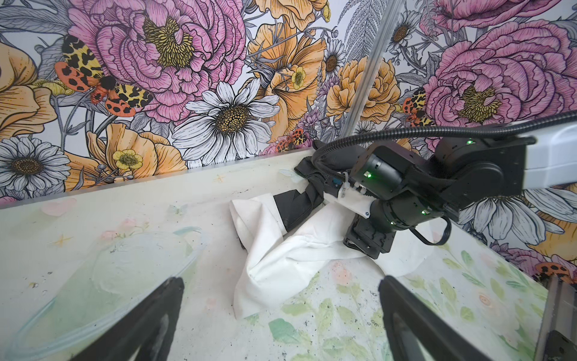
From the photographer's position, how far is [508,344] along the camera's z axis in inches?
14.77

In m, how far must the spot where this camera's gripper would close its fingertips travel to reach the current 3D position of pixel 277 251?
0.227

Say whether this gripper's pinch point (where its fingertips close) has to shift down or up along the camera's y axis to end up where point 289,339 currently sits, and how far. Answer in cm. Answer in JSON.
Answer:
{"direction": "down", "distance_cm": 19.2}

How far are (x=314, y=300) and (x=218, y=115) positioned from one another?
49.4 cm

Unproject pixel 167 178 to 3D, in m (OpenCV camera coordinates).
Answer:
(-0.308, 0.012, 0.548)

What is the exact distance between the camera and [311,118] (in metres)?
0.800

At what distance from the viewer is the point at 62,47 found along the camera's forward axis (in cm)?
36.4

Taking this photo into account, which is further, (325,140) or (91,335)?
(325,140)

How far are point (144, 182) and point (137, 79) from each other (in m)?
0.230

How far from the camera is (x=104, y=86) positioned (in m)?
0.422

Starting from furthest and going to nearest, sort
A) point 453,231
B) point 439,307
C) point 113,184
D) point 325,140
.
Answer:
1. point 325,140
2. point 453,231
3. point 113,184
4. point 439,307

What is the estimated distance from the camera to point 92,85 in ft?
1.347

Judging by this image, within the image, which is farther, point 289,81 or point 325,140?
point 325,140

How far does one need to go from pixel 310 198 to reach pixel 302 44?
1.427ft

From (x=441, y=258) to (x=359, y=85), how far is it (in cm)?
65.0

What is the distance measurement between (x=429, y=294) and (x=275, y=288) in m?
0.347

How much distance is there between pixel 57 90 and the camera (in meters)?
0.387

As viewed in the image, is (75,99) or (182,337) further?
(75,99)

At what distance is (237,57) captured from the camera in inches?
20.93

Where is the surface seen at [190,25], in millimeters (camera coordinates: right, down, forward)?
(-200, -305, 445)

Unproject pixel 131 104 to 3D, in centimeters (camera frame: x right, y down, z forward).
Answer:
(-34.1, -14.8, 46.3)

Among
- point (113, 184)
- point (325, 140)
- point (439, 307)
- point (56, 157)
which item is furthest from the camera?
point (325, 140)

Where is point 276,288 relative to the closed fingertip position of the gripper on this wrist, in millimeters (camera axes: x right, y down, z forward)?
(-7, 110, 211)

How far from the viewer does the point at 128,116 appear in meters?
0.470

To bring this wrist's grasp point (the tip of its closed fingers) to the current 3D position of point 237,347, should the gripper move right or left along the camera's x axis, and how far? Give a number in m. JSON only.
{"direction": "left", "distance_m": 0.064}

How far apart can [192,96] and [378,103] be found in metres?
0.703

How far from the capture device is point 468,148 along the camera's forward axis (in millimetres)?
224
